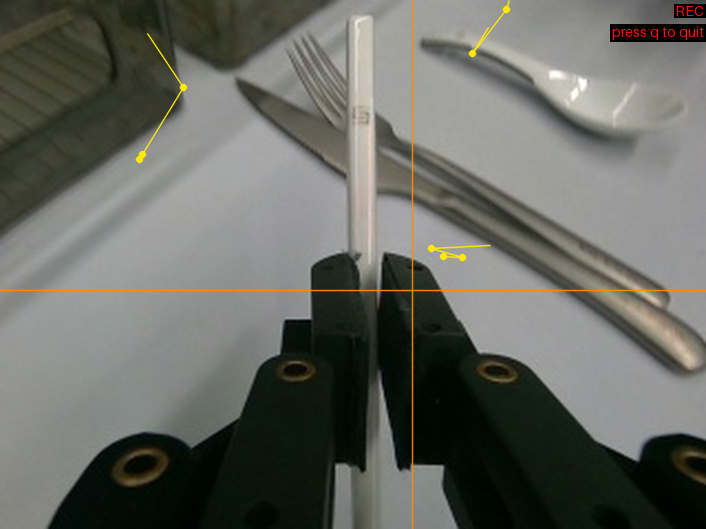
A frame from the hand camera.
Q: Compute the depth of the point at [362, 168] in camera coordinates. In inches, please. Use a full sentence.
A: The estimated depth of the point at [362, 168] from the camera is 4.0 inches.
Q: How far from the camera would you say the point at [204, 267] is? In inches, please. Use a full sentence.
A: The point at [204, 267] lies at roughly 7.1 inches from the camera.
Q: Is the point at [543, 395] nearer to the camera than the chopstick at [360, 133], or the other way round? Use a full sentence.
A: Comparing the chopstick at [360, 133] with the point at [543, 395], the nearer to the camera is the point at [543, 395].
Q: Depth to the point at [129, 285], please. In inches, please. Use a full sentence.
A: The depth of the point at [129, 285] is 6.8 inches.
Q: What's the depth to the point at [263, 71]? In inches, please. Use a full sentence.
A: In camera coordinates, the point at [263, 71] has a depth of 9.8 inches.
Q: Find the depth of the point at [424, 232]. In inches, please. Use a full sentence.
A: From the look of it, the point at [424, 232] is 7.9 inches from the camera.
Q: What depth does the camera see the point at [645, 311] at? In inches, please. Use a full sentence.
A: The distance between the lens and the point at [645, 311] is 7.2 inches.
